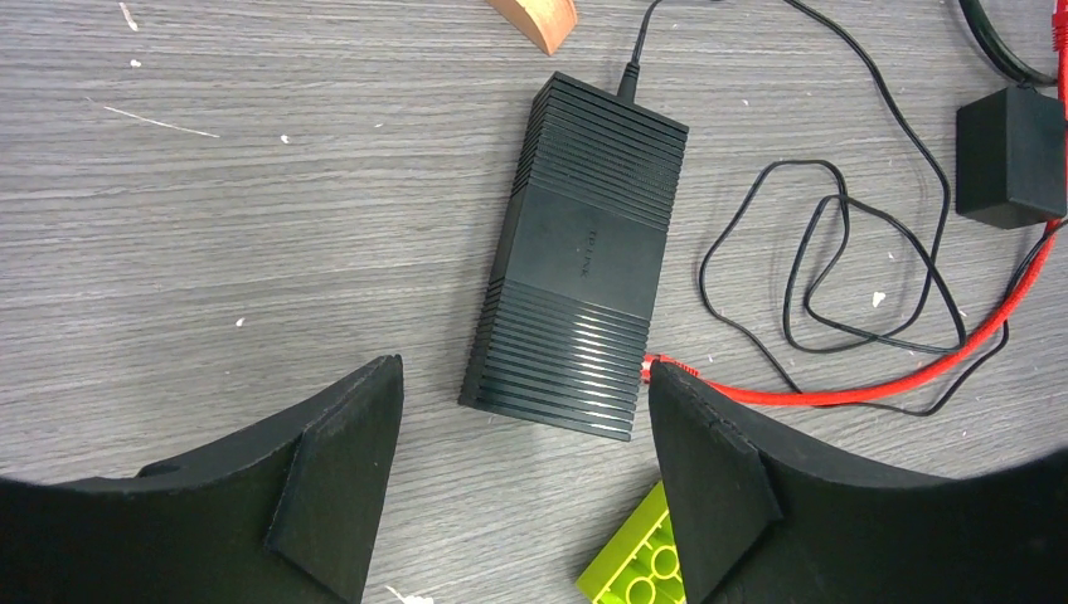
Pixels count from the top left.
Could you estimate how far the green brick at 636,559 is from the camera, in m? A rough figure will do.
Looks like 0.22 metres.
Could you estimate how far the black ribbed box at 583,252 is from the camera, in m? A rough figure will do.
Looks like 0.22 metres.
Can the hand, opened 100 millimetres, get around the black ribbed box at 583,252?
Yes.
